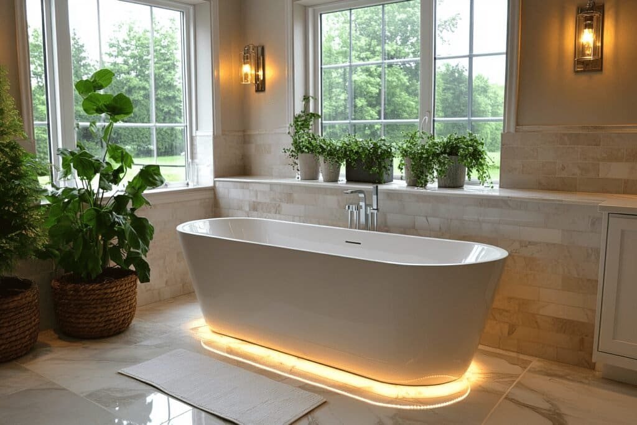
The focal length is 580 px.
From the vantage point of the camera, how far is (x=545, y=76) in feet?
11.5

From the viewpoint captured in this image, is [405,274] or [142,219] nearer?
[405,274]

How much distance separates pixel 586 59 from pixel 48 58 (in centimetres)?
344

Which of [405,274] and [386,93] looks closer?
[405,274]

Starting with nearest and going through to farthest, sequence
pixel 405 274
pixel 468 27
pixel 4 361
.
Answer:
pixel 405 274 → pixel 4 361 → pixel 468 27

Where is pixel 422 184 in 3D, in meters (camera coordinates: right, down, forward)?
(0.68, -0.18, 3.80)

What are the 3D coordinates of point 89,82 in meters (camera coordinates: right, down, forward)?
(-1.40, -0.79, 3.52)

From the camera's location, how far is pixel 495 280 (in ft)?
9.18

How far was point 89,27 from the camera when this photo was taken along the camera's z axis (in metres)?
4.14

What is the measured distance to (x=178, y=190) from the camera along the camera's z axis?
452 cm

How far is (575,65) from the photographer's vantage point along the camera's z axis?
339 cm

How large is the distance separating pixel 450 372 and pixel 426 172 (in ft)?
4.63

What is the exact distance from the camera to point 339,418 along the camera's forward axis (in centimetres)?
259

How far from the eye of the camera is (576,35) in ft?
11.0

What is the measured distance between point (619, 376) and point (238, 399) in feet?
6.37

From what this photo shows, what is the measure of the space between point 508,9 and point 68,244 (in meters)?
3.12

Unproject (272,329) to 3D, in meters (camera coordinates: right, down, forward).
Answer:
(-0.27, 0.67, 3.33)

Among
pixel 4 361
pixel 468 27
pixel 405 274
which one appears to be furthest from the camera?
pixel 468 27

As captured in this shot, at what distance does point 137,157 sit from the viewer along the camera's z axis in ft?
14.9

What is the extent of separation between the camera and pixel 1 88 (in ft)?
10.3

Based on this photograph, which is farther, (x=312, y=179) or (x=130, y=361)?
(x=312, y=179)

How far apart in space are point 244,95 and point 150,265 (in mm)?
1733

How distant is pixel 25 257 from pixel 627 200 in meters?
3.31
